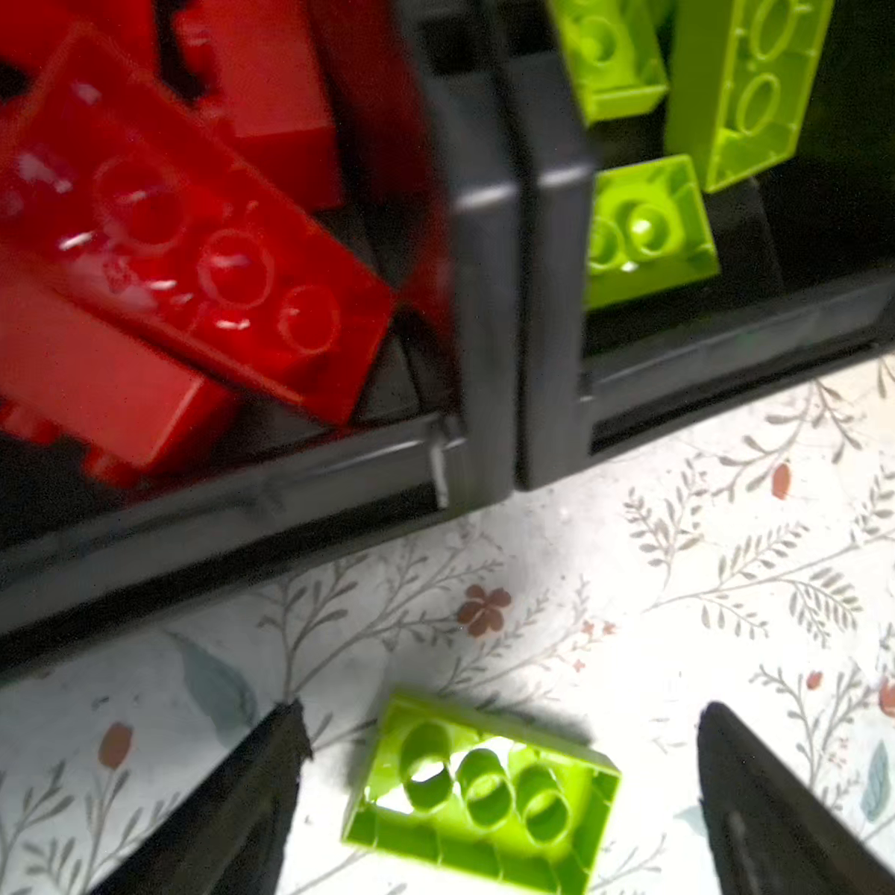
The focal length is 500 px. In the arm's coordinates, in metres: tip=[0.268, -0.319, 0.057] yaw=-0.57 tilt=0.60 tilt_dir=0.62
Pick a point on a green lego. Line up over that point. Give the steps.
Green lego: at (484, 796)
Spot straight below the gripper: (458, 660)
Error right in the image ≈ 0.005 m
Error up in the image ≈ -0.029 m
Image right, in the arm's axes = (cos(yaw), sin(yaw)) = (cos(-0.57), sin(-0.57)) = (0.842, -0.540)
Image up, in the arm's axes = (-sin(yaw), cos(yaw)) = (0.540, 0.842)
Move = error right · image right + error up · image up = 0.005 · (0.842, -0.540) + (-0.029) · (0.540, 0.842) = (-0.011, -0.027) m
Target = tip + move = (0.268, -0.319) + (-0.011, -0.027) = (0.257, -0.346) m
Distance to move = √((-0.011)² + (-0.027)²) = 0.029 m
Already lined up (within 0.02 m)? 0.029 ≥ 0.02, so no
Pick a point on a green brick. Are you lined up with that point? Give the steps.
Green brick: at (653, 247)
Spot straight below the gripper: (458, 660)
Error right in the image ≈ 0.051 m
Error up in the image ≈ 0.105 m
Image right, in the arm's axes = (cos(yaw), sin(yaw)) = (cos(-0.57), sin(-0.57)) = (0.842, -0.540)
Image up, in the arm's axes = (-sin(yaw), cos(yaw)) = (0.540, 0.842)
Move = error right · image right + error up · image up = 0.051 · (0.842, -0.540) + 0.105 · (0.540, 0.842) = (0.100, 0.061) m
Target = tip + move = (0.268, -0.319) + (0.100, 0.061) = (0.368, -0.258) m
Distance to move = √(0.100² + 0.061²) = 0.117 m
Lined up (within 0.02 m)? 0.117 ≥ 0.02, so no
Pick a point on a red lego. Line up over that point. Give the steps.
Red lego: at (161, 421)
Spot straight below the gripper: (458, 660)
Error right in the image ≈ -0.060 m
Error up in the image ≈ 0.055 m
Image right, in the arm's axes = (cos(yaw), sin(yaw)) = (cos(-0.57), sin(-0.57)) = (0.842, -0.540)
Image up, in the arm's axes = (-sin(yaw), cos(yaw)) = (0.540, 0.842)
Move = error right · image right + error up · image up = -0.060 · (0.842, -0.540) + 0.055 · (0.540, 0.842) = (-0.021, 0.079) m
Target = tip + move = (0.268, -0.319) + (-0.021, 0.079) = (0.247, -0.240) m
Distance to move = √((-0.021)² + 0.079²) = 0.082 m
Already lined up (within 0.02 m)? 0.082 ≥ 0.02, so no
